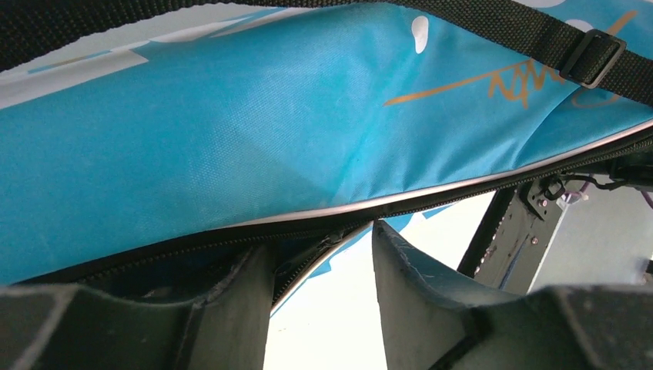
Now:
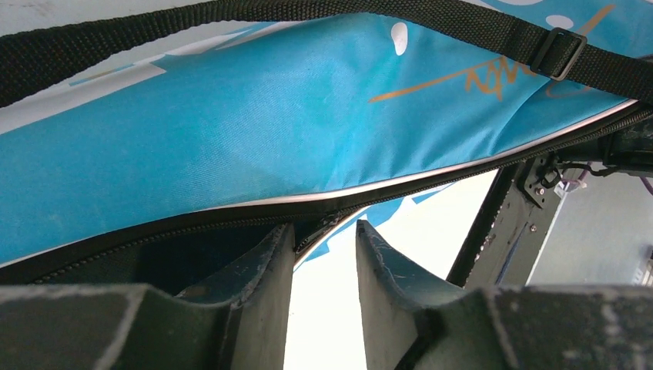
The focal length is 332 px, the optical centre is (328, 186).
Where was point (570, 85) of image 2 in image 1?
[596, 94]
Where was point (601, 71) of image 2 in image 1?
[634, 83]
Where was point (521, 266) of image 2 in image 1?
[521, 279]
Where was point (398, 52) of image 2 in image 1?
[418, 50]
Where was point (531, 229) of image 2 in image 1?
[532, 241]
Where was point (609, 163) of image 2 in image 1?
[616, 176]
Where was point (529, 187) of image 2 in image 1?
[532, 199]
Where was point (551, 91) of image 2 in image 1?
[578, 100]
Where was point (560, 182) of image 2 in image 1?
[563, 194]
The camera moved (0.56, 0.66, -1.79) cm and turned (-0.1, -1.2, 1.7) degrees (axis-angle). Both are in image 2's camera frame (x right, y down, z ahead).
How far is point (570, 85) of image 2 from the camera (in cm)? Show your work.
Match in image 1: (596, 94)
Lens distortion: small
Without the rotation = (596, 94) rotated by (0.1, 1.2, -1.7) degrees = (605, 84)
Parallax in x = 605 - 570 = 35 px
Pixels from centre = 605 - 328 = 277 px
Depth = (focal length * move right - pixels from centre * move ahead) / parallax = (332 * 0.56 - 277 * (-1.79)) / 35 = (185.92 - (-495.83)) / 35 = 681.75 / 35 = 19.5 cm
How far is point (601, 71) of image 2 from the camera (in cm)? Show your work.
Match in image 1: (634, 83)
Lens distortion: small
Without the rotation = (634, 83) rotated by (0.1, 1.2, -1.7) degrees = (644, 71)
Parallax in x = 644 - 601 = 43 px
Pixels from centre = 644 - 328 = 316 px
Depth = (focal length * move right - pixels from centre * move ahead) / parallax = (332 * 0.56 - 316 * (-1.79)) / 43 = (185.92 - (-565.64)) / 43 = 751.56 / 43 = 17.5 cm
